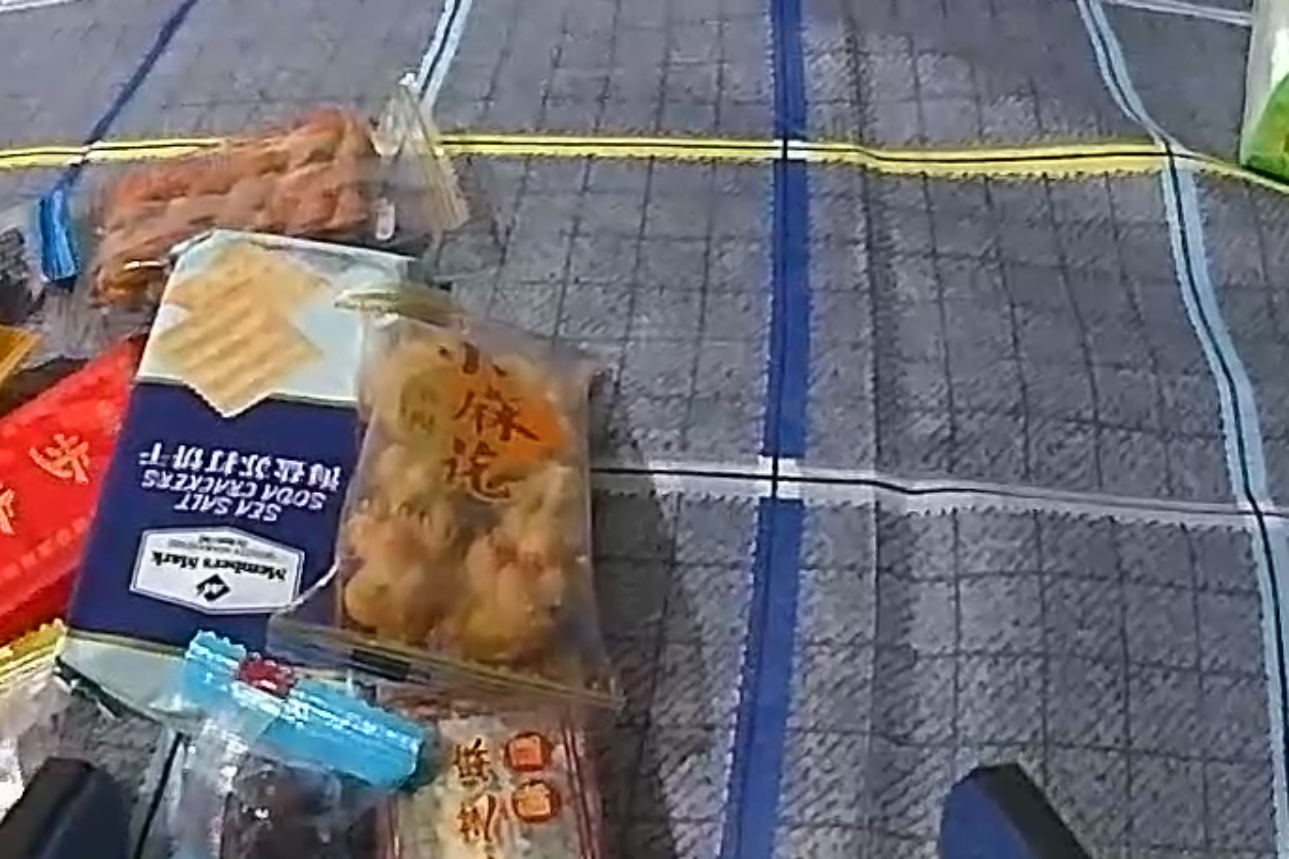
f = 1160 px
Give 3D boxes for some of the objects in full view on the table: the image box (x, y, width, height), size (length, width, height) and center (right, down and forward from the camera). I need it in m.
1. clear plastic snack bag: [271, 286, 345, 423], [0.081, 0.052, 0.038], [-0.033, 0.015, 0.203] m

